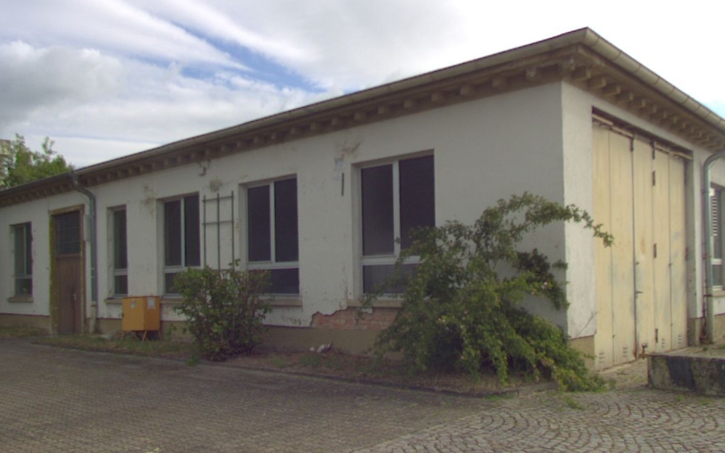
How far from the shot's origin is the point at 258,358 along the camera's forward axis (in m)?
10.9

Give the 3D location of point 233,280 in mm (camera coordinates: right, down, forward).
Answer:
(-2301, 929, 11824)

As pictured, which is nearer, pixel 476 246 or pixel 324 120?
pixel 476 246

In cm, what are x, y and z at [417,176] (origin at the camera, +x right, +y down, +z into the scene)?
(146, -129, 1798)

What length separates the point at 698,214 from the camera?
513 inches

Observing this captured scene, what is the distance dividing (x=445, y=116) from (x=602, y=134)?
232cm

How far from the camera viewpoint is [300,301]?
11.6m

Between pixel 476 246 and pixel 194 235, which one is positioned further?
pixel 194 235

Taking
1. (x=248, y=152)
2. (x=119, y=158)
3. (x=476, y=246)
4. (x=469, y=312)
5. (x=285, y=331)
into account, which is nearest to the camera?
(x=469, y=312)

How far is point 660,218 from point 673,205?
0.89 metres

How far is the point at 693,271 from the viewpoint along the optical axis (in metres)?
13.0

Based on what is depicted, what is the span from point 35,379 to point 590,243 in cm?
833

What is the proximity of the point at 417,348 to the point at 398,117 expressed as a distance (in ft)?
12.6

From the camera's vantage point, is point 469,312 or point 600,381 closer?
point 469,312

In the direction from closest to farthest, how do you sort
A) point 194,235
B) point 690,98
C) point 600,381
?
point 600,381, point 690,98, point 194,235

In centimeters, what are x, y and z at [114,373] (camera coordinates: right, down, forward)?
(-392, 225, 1032)

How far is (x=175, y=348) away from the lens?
12.4 metres

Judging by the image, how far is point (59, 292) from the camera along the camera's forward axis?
18198mm

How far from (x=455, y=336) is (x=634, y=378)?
2.83m

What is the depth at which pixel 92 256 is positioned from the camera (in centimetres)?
1654

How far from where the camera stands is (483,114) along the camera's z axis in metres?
9.47

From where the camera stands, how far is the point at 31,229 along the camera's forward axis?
19210 millimetres

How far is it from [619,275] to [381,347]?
377cm
